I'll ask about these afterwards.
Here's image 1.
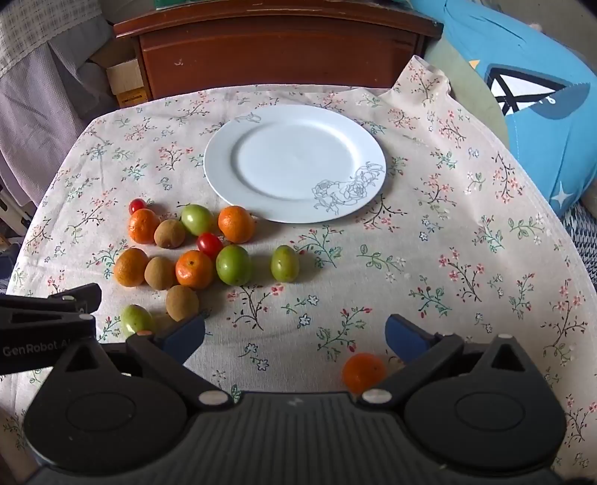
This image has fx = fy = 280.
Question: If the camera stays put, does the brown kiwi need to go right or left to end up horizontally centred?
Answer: Right

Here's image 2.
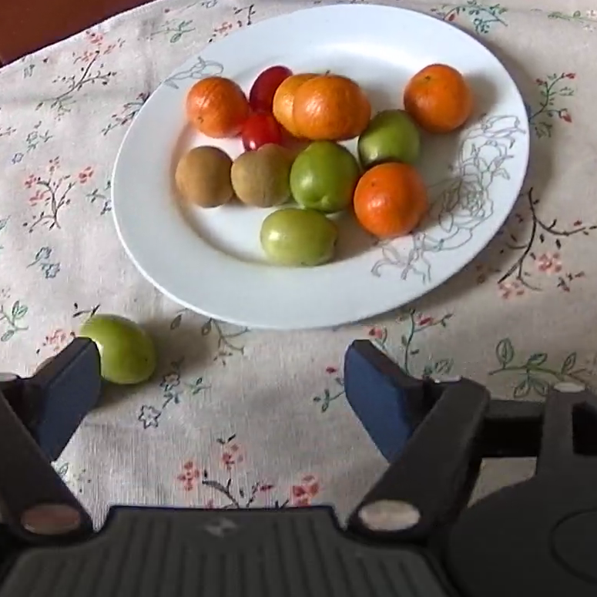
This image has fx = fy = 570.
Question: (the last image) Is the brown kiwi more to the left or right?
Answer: Left

